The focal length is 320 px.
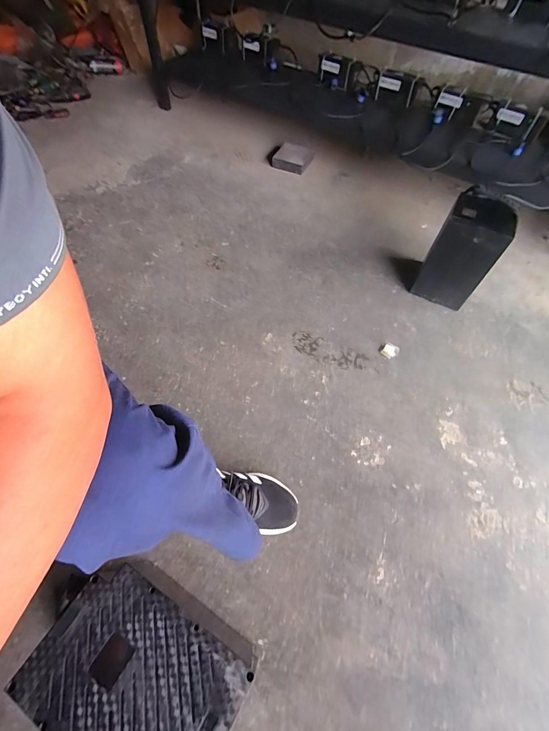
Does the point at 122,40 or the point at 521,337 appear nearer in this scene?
the point at 521,337

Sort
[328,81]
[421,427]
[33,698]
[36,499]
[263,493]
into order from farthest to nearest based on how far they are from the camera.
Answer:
[328,81] → [421,427] → [263,493] → [33,698] → [36,499]

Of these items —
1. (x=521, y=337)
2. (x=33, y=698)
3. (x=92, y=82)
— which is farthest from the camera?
(x=92, y=82)

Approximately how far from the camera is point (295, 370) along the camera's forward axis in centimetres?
84.6

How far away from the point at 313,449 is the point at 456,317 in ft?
2.06

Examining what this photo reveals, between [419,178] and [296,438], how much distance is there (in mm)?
1234

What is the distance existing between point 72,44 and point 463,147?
224.8 cm

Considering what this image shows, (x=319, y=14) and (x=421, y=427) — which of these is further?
(x=319, y=14)

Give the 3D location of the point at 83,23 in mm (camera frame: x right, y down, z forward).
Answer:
(-1067, -1918, 1803)

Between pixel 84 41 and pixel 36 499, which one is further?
pixel 84 41

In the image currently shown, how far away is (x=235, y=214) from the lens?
3.849 ft

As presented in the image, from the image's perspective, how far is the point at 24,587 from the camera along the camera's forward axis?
6.38 inches

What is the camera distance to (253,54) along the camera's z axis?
58.59 inches

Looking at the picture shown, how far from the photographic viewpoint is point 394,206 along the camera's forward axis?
4.204ft

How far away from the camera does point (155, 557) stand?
2.012 feet

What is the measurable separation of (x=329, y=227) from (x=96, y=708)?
1.31 metres

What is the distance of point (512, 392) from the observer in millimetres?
838

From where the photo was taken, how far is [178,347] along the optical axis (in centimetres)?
87.4

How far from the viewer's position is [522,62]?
0.86m

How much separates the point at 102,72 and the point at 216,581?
2.41 metres

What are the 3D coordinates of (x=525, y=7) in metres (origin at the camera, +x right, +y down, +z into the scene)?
(0.800, -1.145, 1.028)

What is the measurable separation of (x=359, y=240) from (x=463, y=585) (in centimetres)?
102.2

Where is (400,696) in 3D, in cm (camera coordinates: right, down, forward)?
(20.6, 54.0, 52.5)
